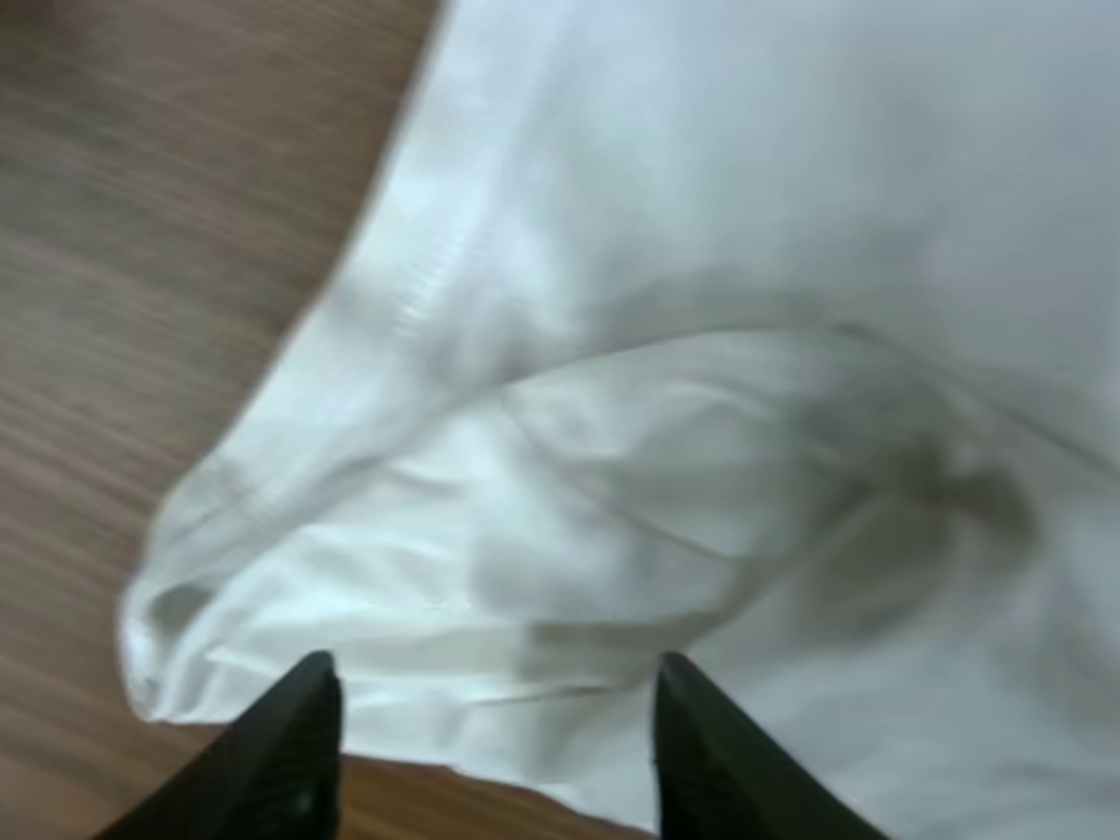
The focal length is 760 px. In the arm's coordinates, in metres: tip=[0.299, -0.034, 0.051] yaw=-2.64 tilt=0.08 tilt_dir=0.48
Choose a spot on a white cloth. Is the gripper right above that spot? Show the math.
White cloth: pixel (752, 388)
Spot straight below the gripper: (524, 458)
Error right in the image ≈ 0.042 m
Error up in the image ≈ 0.017 m
Image right, in the arm's axes = (cos(yaw), sin(yaw)) = (cos(-2.64), sin(-2.64)) = (-0.877, -0.481)
Image up, in the arm's axes = (-sin(yaw), cos(yaw)) = (0.481, -0.877)
Move = error right × image right + error up × image up = 0.042 × (-0.877, -0.481) + 0.017 × (0.481, -0.877) = (-0.029, -0.035) m
Target = tip + move = (0.299, -0.034) + (-0.029, -0.035) = (0.270, -0.069) m
Length of the move = √((-0.029)² + (-0.035)²) = 0.045 m
Lined up (within 0.02 m)? 0.045 ≥ 0.02, so no
